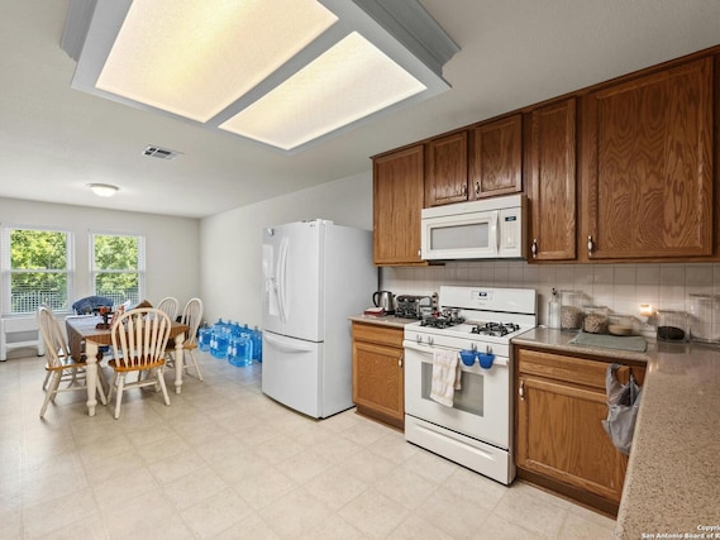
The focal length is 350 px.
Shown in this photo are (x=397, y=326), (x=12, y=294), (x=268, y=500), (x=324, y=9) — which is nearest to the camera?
(x=324, y=9)

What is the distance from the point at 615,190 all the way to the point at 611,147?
24cm

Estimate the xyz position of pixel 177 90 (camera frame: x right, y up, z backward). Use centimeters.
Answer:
(-97, 95, -180)

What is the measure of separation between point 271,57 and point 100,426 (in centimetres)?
305

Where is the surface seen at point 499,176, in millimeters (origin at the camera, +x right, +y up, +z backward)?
(939, 635, -2399)

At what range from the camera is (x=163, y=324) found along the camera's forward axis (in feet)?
10.3

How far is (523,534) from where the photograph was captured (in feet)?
5.65

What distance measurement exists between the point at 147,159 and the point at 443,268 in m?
2.88

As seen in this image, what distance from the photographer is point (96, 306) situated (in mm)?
4932

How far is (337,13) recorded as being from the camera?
1249 mm

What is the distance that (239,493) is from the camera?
1.97 m

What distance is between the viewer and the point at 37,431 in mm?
2600

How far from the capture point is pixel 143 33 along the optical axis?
4.47 feet

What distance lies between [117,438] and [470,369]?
264 centimetres

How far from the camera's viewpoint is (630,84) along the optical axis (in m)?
1.93

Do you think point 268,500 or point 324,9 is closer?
point 324,9

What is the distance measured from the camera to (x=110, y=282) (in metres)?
5.65

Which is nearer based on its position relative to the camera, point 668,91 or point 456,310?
point 668,91

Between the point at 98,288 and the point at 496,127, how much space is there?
20.4ft

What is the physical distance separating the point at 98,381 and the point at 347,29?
360 cm

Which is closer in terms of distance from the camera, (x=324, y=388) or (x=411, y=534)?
(x=411, y=534)

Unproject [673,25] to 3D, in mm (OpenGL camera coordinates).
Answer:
(1339, 1045, -1546)

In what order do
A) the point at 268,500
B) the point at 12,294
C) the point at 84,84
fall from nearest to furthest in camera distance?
the point at 84,84 < the point at 268,500 < the point at 12,294
